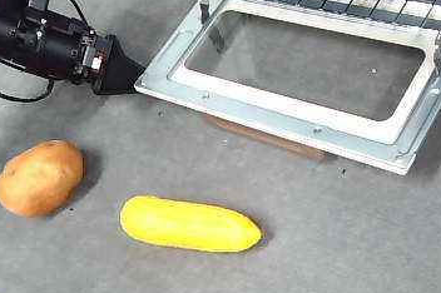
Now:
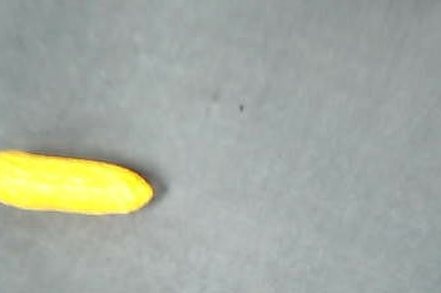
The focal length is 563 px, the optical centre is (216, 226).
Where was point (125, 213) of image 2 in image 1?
[236, 252]
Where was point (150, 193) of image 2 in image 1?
[259, 235]
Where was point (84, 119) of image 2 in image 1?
[206, 176]
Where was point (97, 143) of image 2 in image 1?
[215, 195]
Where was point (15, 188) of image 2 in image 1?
[147, 224]
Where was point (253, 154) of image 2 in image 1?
[353, 209]
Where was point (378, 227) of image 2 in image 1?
out of view
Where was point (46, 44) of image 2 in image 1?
[181, 117]
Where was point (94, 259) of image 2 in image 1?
[205, 292]
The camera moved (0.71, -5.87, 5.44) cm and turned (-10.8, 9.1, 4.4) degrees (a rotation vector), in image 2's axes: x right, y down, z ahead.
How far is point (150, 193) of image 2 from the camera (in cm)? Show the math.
In image 1: (259, 235)
Lens distortion: small
Corrected for the turn = (259, 235) rotated by (10.8, -9.1, -4.4) degrees = (166, 128)
Parallax in y = 128 − 193 = -65 px
Pixels from centre = 128 − 226 = -98 px
Depth = (focal length × move down − pixels from centre × move ahead) / parallax = (563 × (-5.87) − (-98) × 5.44) / (-65) = (-3304.81 − (-533.12)) / (-65) = -2771.69 / (-65) = 42.6 cm
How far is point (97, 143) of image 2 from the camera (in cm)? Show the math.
In image 1: (215, 195)
Lens distortion: small
Corrected for the turn = (215, 195) rotated by (10.8, -9.1, -4.4) degrees = (117, 89)
Parallax in y = 89 − 143 = -54 px
Pixels from centre = 89 − 226 = -137 px
Depth = (focal length × move down − pixels from centre × move ahead) / parallax = (563 × (-5.87) − (-137) × 5.44) / (-54) = (-3304.81 − (-745.28)) / (-54) = -2559.53 / (-54) = 47.4 cm
